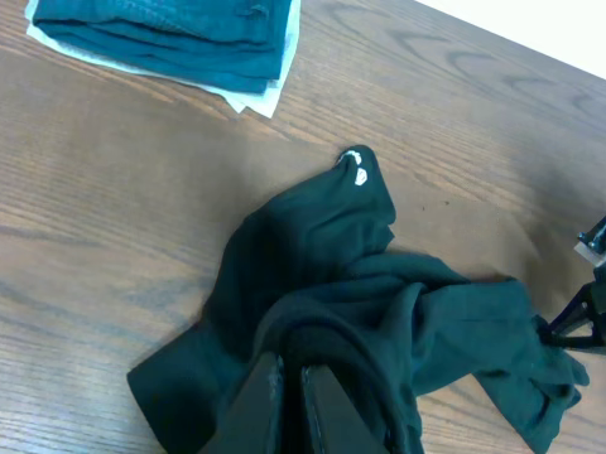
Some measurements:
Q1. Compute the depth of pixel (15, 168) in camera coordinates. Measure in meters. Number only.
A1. 0.38

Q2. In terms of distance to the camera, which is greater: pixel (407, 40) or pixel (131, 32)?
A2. pixel (407, 40)

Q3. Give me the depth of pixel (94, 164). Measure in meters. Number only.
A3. 0.40

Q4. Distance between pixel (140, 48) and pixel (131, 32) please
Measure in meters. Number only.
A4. 0.02

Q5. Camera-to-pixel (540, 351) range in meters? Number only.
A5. 0.44

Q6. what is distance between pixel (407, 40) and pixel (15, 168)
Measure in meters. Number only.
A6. 0.54

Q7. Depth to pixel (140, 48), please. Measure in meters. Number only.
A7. 0.42

